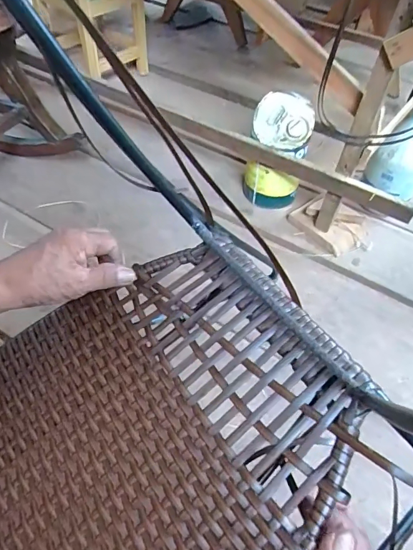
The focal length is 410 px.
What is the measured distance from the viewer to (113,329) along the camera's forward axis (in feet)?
1.28

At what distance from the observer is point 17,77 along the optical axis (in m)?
1.13

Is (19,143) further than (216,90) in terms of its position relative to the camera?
No

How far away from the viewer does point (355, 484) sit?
78.6 centimetres

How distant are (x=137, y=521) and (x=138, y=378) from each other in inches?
4.43

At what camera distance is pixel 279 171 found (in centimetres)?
114.3

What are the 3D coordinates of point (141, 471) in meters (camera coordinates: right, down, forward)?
(-0.053, 0.161, 0.330)

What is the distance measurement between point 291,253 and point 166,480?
2.876 ft

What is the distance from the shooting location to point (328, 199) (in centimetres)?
109.3

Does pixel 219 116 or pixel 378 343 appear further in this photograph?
pixel 219 116

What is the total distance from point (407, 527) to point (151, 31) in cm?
215.6

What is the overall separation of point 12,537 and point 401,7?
0.98 metres

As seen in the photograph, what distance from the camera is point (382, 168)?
1150 millimetres

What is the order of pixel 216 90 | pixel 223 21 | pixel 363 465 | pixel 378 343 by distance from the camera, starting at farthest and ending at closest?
pixel 223 21 → pixel 216 90 → pixel 378 343 → pixel 363 465

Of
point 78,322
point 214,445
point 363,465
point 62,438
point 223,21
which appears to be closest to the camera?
point 214,445

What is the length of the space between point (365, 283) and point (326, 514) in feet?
2.92

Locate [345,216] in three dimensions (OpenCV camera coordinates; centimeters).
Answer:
(40.6, -17.1, 119.1)

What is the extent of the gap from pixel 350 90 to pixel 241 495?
2.909 ft

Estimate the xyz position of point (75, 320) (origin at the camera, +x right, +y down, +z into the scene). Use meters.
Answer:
(-0.131, 0.046, 0.409)

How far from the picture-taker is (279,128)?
1.10 meters

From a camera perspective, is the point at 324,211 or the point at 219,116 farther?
the point at 219,116

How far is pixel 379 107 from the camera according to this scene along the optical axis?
89.4 cm

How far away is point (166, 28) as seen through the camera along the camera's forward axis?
6.670 feet
